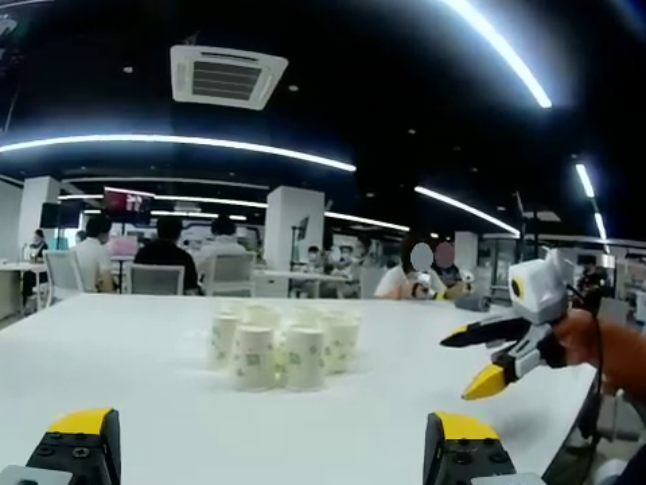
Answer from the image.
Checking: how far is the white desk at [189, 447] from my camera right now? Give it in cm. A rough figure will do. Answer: 19
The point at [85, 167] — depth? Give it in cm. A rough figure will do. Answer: 403
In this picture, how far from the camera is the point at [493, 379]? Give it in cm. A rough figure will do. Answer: 23
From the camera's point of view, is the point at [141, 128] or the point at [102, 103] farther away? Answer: point at [141, 128]
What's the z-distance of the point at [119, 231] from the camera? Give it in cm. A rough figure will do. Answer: 260
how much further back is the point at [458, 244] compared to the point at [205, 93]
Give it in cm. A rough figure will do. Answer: 272
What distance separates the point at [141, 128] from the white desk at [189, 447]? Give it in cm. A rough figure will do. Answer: 402
